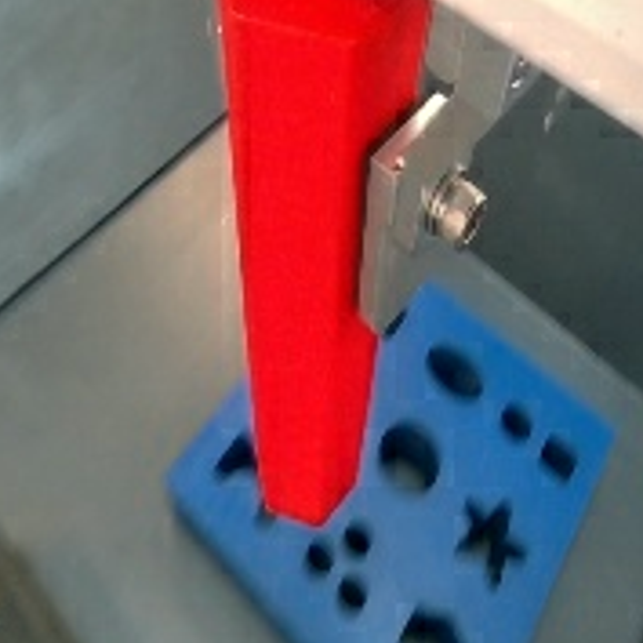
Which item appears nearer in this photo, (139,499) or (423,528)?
(423,528)

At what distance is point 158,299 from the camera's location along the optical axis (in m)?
0.50

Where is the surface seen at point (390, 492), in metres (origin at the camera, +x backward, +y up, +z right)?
(-0.381, -0.086, 0.046)

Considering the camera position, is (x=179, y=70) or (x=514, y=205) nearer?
(x=514, y=205)

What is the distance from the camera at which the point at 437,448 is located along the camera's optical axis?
0.40 m

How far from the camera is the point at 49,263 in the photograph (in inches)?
20.12

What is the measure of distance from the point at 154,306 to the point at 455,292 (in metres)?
0.27

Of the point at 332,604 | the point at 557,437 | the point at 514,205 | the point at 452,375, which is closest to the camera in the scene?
the point at 332,604

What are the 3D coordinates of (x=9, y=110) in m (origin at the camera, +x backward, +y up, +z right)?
(-0.494, 0.141, -0.278)

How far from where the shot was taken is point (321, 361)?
144 mm

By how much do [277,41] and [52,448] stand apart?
41.4 cm

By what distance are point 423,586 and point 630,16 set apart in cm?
32.8

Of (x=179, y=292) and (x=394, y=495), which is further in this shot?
(x=179, y=292)

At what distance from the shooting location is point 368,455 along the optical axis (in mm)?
391

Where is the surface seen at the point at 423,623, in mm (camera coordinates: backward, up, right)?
(-375, -151, 67)

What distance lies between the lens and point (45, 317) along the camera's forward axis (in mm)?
490

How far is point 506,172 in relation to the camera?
0.49 meters

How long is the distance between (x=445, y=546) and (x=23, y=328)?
0.38 metres

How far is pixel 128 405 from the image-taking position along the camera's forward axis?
0.46 m

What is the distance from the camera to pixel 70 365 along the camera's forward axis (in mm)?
470

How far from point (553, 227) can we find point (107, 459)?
39.1 centimetres

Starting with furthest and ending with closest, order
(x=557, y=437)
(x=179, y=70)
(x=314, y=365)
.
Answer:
(x=179, y=70) > (x=557, y=437) > (x=314, y=365)

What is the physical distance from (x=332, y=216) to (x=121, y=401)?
1.270 feet
